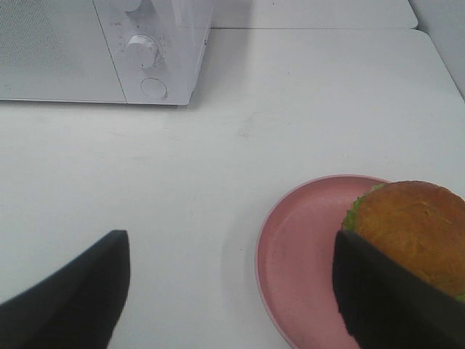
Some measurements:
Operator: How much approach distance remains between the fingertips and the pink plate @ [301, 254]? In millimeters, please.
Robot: The pink plate @ [301, 254] is 213 mm ahead.
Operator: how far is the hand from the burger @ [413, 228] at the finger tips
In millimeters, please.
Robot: Estimated at 214 mm.
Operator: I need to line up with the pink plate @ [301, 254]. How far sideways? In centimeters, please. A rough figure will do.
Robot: Roughly 8 cm right for the pink plate @ [301, 254].
